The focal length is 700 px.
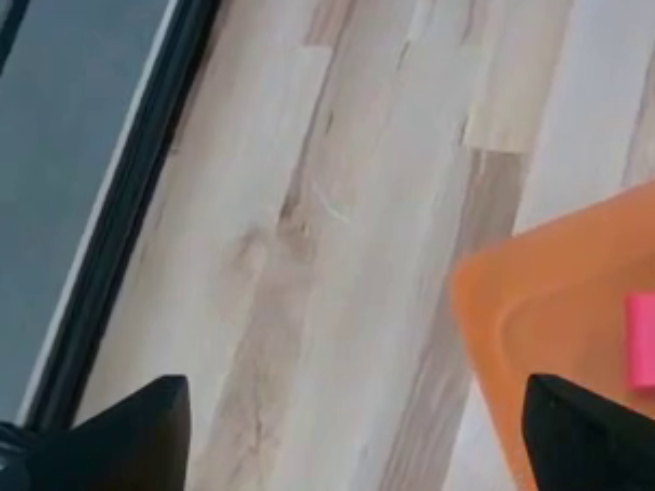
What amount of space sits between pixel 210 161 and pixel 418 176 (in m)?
0.136

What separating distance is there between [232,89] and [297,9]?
6.6cm

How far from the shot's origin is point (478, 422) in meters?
0.333

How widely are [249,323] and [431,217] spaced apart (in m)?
0.117

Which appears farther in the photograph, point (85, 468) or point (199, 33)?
point (199, 33)

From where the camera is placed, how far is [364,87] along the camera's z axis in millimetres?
419

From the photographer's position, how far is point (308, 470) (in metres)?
0.356

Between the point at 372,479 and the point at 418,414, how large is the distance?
0.039m

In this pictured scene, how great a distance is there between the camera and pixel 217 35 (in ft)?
1.557

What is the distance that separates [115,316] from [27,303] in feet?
4.317

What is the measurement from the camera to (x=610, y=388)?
316mm

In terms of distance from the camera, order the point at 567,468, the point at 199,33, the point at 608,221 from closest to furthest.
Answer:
the point at 567,468
the point at 608,221
the point at 199,33

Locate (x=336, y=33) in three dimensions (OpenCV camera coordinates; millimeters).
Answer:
(5, -130, 439)

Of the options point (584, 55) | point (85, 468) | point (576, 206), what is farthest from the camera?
point (584, 55)

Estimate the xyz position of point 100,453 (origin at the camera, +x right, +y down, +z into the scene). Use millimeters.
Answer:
(-25, 23, 74)

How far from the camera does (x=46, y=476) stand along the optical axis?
69 millimetres

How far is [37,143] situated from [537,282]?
167.6 cm

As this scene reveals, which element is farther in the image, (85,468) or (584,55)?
(584,55)

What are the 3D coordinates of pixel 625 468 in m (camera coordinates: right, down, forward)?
(0.034, 0.025, 0.079)

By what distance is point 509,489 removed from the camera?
0.318 m

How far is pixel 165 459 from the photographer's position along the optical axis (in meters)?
0.090

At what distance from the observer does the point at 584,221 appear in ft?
1.093

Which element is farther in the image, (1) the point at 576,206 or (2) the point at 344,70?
(2) the point at 344,70
